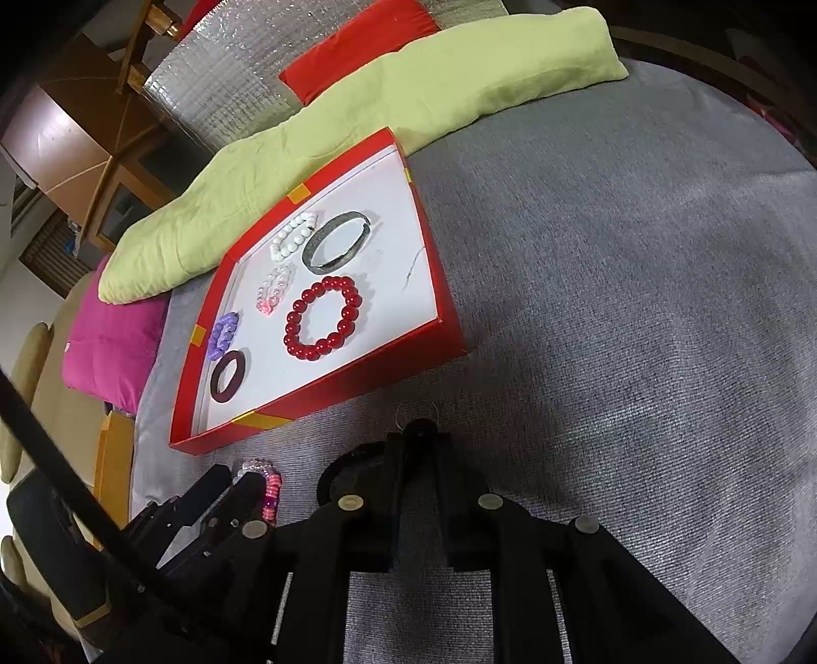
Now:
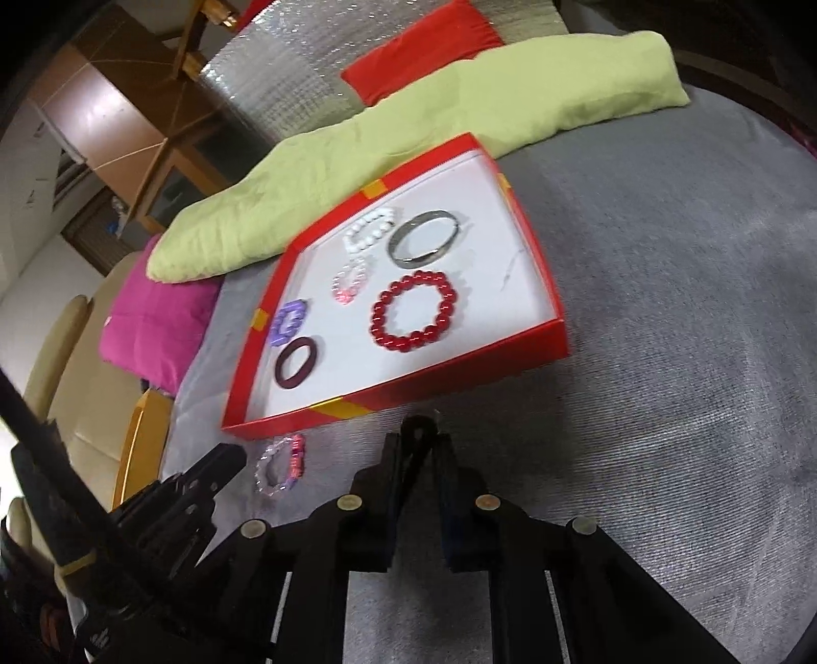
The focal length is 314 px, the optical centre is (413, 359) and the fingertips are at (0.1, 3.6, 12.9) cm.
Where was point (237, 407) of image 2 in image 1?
[181, 423]
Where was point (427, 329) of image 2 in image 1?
[330, 336]
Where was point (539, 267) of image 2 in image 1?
[430, 263]
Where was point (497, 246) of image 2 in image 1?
[404, 244]
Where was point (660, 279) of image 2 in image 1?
[570, 261]
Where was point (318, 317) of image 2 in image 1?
[246, 329]
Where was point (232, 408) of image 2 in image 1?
[176, 425]
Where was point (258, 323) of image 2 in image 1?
[196, 339]
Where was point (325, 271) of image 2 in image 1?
[254, 282]
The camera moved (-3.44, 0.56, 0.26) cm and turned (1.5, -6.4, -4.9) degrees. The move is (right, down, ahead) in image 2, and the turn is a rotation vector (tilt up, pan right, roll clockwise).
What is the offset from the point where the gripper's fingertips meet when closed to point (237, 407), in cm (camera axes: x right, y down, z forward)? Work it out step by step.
Match in image 1: (181, 423)
Lens distortion: too large to triangulate
Estimated depth ≈ 25.0 cm
Right of the camera ≈ -16.0 cm
Down from the camera ≈ 4.3 cm
Offset = (right, down, depth) − fingertips = (-16.0, 4.3, 25.0) − (0.1, 3.6, 12.9) = (-16.1, 0.7, 12.1) cm
Is that point where the fingertips would close? no
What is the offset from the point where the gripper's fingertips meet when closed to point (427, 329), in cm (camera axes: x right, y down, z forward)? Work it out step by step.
Match in image 1: (330, 336)
Lens distortion: small
Corrected for the turn = (330, 336) rotated by (-1.5, 6.4, 4.9) degrees = (369, 339)
Parallax in x = 369 − 427 = -58 px
Pixels from centre = 369 − 413 = -44 px
Depth = (focal length × move right − pixels from centre × move ahead) / parallax = (314 × (-3.44) − (-44) × 0.26) / (-58) = (-1080.16 − (-11.44)) / (-58) = -1068.72 / (-58) = 18.4 cm
Right of the camera = (x − centre x) × depth / focal length = (427 − 413) × 18.4 / 314 = 0.8 cm
Down from the camera = (y − centre y) × depth / focal length = (329 − 359) × 18.4 / 314 = -1.8 cm
Offset = (right, down, depth) − fingertips = (0.8, -1.8, 18.4) − (0.1, 3.6, 12.9) = (0.7, -5.4, 5.5) cm
Is that point where the fingertips would close? no
